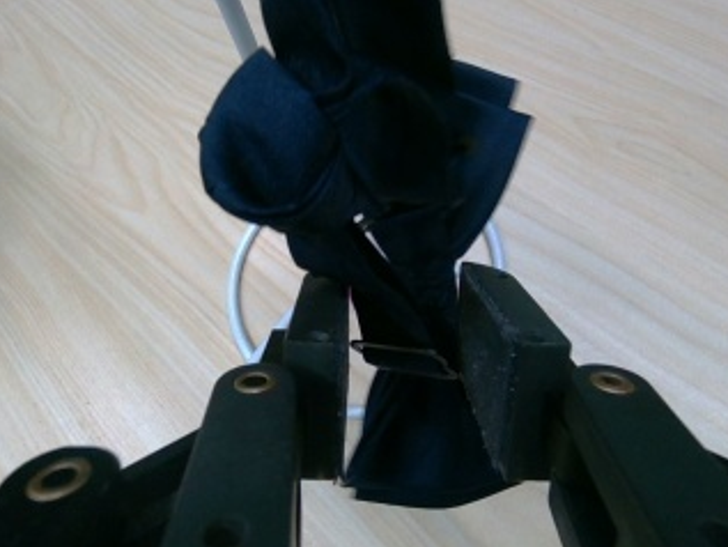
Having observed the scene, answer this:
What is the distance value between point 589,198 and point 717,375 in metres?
0.095

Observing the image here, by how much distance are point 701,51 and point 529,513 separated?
0.259 meters

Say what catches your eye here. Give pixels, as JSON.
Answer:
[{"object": "small metal clip", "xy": [398, 355]}, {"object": "dark blue bow tie", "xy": [357, 145]}]

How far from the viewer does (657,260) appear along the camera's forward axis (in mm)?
226

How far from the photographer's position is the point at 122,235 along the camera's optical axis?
0.283 meters

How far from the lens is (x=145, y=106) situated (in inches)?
12.85

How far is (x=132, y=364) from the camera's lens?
0.808ft

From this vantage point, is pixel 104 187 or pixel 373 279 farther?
pixel 104 187

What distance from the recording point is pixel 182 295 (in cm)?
25.8

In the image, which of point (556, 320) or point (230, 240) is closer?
point (556, 320)

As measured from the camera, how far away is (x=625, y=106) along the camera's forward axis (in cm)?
26.4

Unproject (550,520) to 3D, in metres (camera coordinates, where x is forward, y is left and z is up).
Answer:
(0.186, -0.070, -0.093)

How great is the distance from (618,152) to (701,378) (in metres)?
0.116

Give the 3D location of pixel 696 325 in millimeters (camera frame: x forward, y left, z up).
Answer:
(211, -141, -22)

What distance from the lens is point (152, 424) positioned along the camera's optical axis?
231mm

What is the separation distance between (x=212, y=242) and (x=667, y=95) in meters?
0.255

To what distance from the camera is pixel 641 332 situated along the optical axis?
21.3 cm

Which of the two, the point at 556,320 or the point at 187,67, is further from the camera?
the point at 187,67
